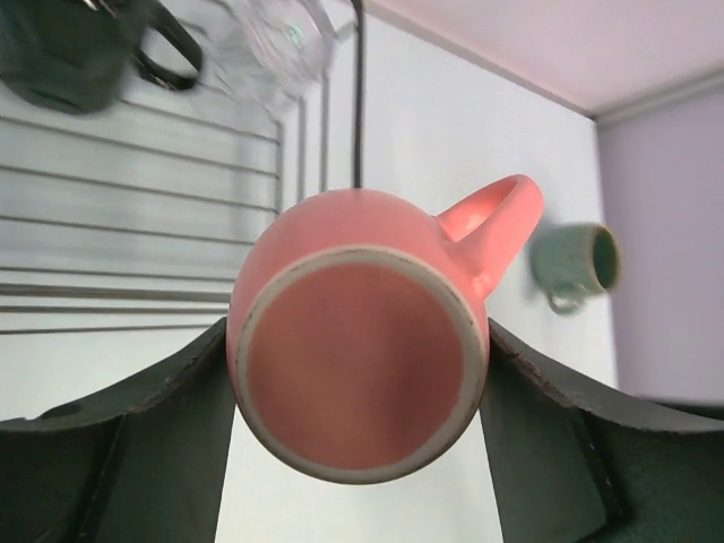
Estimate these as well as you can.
From the look of it, the black mug @ 68,51 is 0.24 metres from the camera.
From where the picture was taken, the pink cup @ 356,362 is about 0.10 metres away.
The depth of the point at 356,147 is 0.45 metres.
